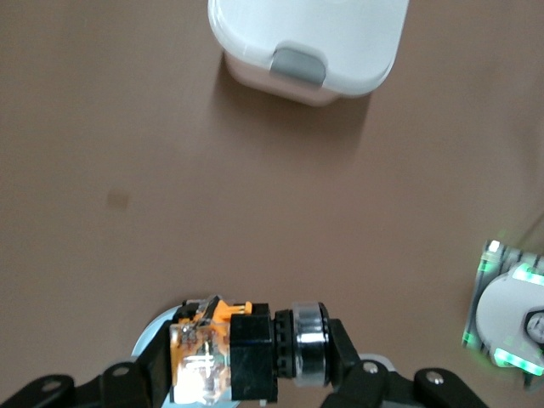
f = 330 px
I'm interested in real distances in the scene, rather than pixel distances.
The Euclidean distance from the spot at (x=444, y=308) to the spot at (x=155, y=139) measures 58 cm.
The Euclidean distance from the spot at (x=515, y=159) to the spot at (x=348, y=259) measures 39 cm.
The Euclidean distance from the spot at (x=71, y=223) to the spot at (x=188, y=19) measures 36 cm.
For the spot at (x=515, y=159) versus the spot at (x=155, y=139), closer to the camera is the spot at (x=155, y=139).
In camera coordinates, the spot at (x=71, y=223) has a depth of 48 cm.
The distance from the camera to the spot at (x=284, y=77) is 40 cm.
